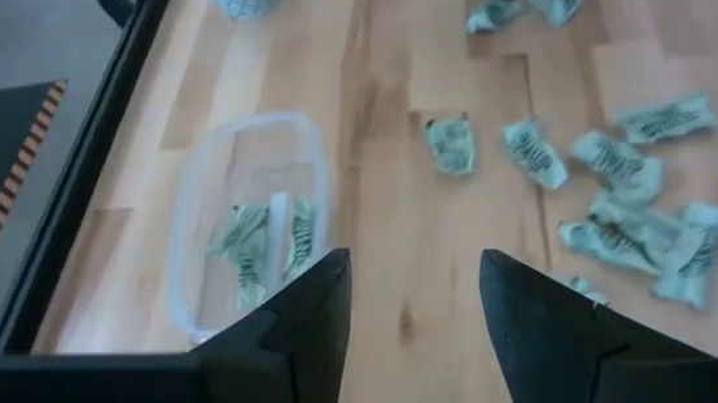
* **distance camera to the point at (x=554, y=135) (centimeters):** 27.1
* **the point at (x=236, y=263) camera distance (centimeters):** 28.1
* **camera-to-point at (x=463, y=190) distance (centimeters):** 27.4
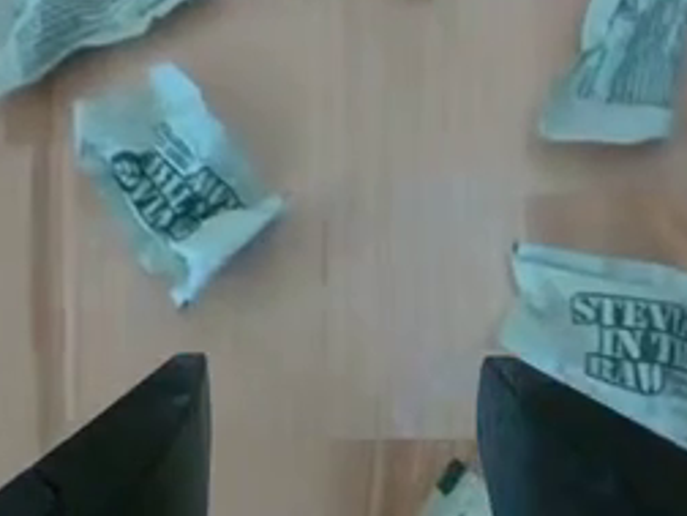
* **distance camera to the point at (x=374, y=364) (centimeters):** 17.8
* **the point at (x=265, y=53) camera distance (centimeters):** 18.9
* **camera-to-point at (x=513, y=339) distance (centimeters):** 17.6
